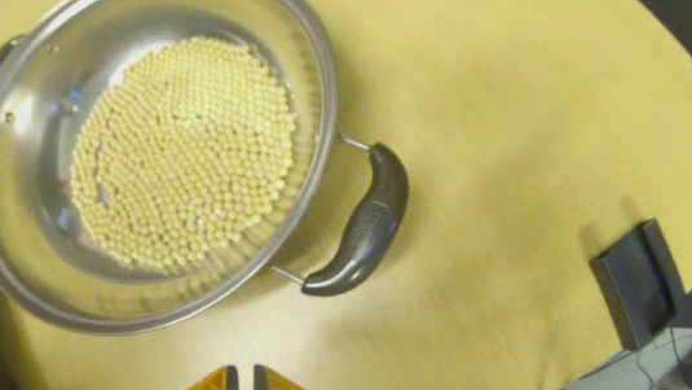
Query: camera to the steel pot @ column 30, row 157 distance pls
(Unit: m)
Result: 0.250 metres
Query: What distance is there between the steel pot @ column 30, row 157 and the yellow table @ column 524, row 53? (Unit: m)
Result: 0.390 metres
Query: From this vantage point, how far off is the surface at column 452, row 340? (Unit: m)
Result: 0.233 metres
Query: need distance the surface at column 172, row 149 to the surface at column 292, row 44
(Unit: m)
Result: 0.121 metres
Query: Could you work out the distance between the surface at column 565, row 271 and the surface at column 207, row 223? (Unit: m)
Result: 0.239 metres
